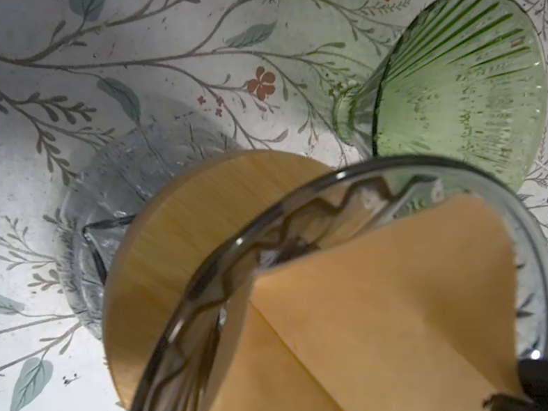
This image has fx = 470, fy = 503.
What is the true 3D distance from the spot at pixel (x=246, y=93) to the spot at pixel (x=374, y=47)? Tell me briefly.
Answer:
Estimated: 0.082 m.
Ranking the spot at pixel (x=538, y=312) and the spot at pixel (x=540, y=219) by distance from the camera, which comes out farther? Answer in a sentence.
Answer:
The spot at pixel (x=540, y=219) is the more distant one.
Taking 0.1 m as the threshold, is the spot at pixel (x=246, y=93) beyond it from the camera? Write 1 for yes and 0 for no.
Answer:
1
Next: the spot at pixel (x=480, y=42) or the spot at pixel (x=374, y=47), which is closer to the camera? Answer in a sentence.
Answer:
The spot at pixel (x=480, y=42) is closer to the camera.
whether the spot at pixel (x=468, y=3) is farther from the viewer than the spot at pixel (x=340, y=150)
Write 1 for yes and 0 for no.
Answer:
0
